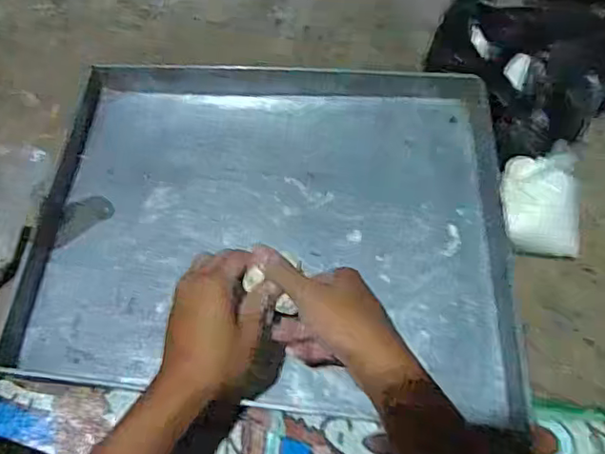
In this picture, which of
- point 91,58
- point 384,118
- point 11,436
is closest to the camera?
point 11,436

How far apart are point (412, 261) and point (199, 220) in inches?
9.73

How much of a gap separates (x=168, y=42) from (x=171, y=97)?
17.3cm

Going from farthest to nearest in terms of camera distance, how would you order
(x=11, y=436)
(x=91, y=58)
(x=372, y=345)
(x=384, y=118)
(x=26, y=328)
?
(x=91, y=58) > (x=384, y=118) > (x=26, y=328) > (x=11, y=436) > (x=372, y=345)

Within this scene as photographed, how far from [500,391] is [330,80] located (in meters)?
0.41

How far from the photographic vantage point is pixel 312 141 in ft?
2.40

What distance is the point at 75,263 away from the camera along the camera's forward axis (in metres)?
0.64

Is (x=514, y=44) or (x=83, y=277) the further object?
(x=514, y=44)

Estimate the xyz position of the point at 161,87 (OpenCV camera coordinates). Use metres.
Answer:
(-0.193, -0.192, 0.746)

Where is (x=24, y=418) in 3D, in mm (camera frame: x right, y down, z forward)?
(-276, 189, 549)

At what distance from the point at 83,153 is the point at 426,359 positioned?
0.47 metres

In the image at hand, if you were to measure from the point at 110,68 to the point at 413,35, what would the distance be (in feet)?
1.45

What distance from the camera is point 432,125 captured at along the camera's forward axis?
0.74m

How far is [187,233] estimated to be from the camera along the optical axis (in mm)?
669

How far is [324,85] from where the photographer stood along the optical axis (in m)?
0.76

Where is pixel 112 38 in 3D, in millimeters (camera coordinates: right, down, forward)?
(-302, -302, 854)

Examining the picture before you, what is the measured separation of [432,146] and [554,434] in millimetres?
330

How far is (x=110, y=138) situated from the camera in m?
0.71

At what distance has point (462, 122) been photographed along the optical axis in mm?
738

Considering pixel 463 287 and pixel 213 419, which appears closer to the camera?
pixel 213 419

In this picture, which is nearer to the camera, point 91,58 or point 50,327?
point 50,327

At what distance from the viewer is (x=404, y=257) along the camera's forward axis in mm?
669

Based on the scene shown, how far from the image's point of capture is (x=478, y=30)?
2.471 ft
